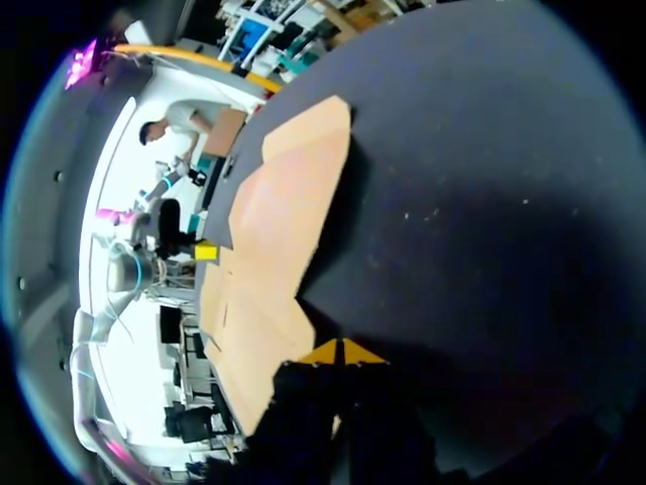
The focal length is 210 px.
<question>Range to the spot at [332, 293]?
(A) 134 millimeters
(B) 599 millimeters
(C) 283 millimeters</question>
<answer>A</answer>
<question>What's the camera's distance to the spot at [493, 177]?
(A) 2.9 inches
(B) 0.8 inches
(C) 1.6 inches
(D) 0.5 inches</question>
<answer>A</answer>
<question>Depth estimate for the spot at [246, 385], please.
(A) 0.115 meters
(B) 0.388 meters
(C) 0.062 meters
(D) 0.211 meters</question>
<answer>D</answer>
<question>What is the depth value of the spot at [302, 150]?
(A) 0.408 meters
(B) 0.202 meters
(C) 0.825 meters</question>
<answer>B</answer>
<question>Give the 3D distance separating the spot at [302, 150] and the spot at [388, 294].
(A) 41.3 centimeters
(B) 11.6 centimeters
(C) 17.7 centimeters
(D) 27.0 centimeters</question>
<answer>C</answer>
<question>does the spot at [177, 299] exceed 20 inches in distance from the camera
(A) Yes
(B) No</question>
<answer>A</answer>
